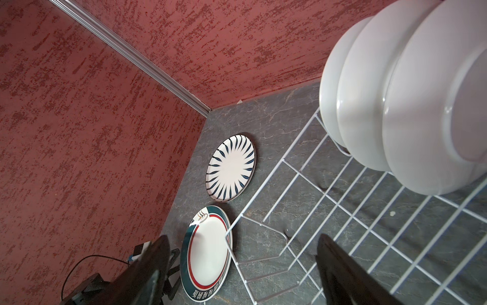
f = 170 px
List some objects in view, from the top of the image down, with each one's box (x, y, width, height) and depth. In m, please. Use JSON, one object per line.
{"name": "white plate", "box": [337, 0, 104, 171], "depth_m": 0.185}
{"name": "white plate", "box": [319, 17, 53, 129], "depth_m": 0.230}
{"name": "white plate", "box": [206, 134, 50, 68], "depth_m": 0.524}
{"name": "white plate", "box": [180, 206, 51, 96], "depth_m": 0.435}

